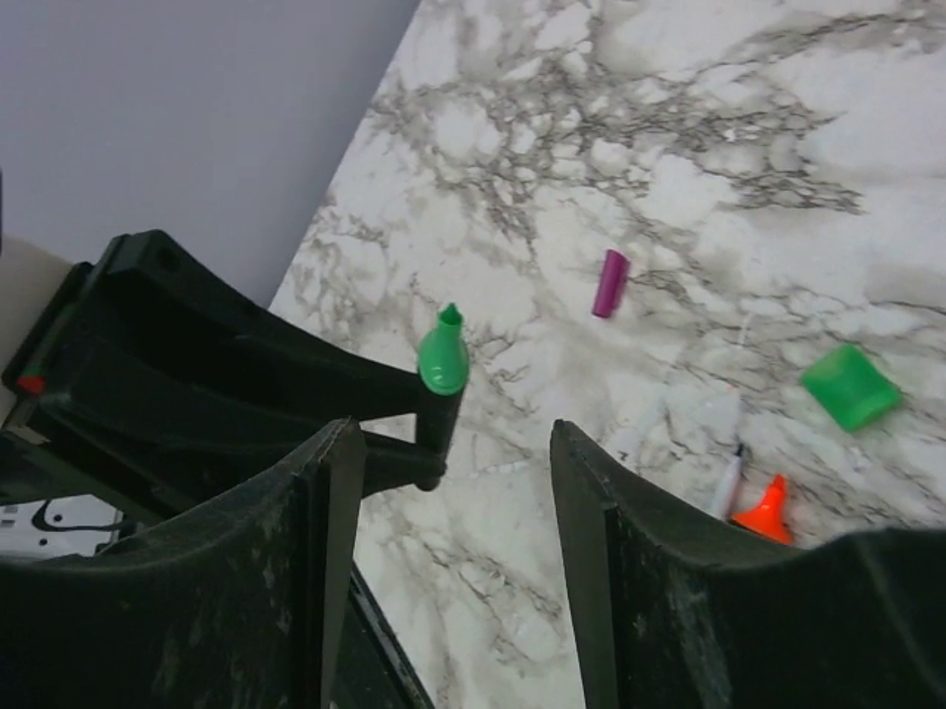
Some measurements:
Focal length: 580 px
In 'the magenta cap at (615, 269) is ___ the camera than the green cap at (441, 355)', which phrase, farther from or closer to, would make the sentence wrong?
Closer to

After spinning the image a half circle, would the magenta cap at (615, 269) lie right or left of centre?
Left

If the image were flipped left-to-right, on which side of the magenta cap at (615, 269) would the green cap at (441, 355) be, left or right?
Right

